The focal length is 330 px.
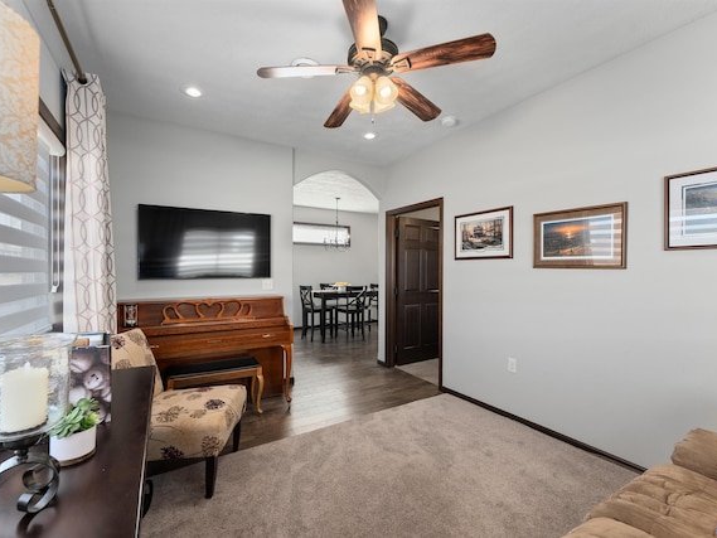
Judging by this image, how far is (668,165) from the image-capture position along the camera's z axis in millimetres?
2026

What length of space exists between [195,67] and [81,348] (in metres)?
2.02

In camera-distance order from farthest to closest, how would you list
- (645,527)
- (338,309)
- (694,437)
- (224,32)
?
(338,309) > (224,32) > (694,437) > (645,527)

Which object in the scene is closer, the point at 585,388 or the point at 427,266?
the point at 585,388

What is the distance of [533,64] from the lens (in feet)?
7.48

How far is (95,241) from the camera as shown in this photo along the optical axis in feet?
6.84

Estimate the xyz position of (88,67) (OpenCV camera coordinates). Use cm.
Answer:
(-185, -138, 221)

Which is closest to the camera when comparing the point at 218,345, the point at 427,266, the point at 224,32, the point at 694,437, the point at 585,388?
the point at 694,437

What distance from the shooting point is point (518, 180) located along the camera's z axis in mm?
2834

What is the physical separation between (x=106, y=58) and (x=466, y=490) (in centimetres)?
356

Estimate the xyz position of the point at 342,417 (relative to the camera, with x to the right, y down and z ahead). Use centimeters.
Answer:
(-15, 131, 288)

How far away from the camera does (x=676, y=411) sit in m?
2.00

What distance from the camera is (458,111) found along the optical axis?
9.63 ft

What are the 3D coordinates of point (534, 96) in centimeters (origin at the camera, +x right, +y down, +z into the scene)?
(143, -140, 270)

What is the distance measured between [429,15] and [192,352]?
9.74ft

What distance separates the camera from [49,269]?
6.51 ft

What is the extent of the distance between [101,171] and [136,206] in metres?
0.91

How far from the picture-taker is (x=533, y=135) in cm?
272

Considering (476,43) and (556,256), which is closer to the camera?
(476,43)

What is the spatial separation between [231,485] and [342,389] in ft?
5.47

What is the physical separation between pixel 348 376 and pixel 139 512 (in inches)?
132

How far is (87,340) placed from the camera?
1272 millimetres

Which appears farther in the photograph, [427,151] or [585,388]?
[427,151]
